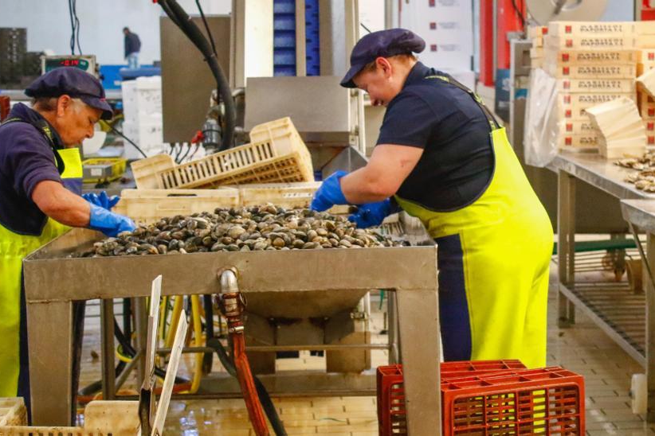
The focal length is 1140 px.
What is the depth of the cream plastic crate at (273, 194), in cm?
409.4
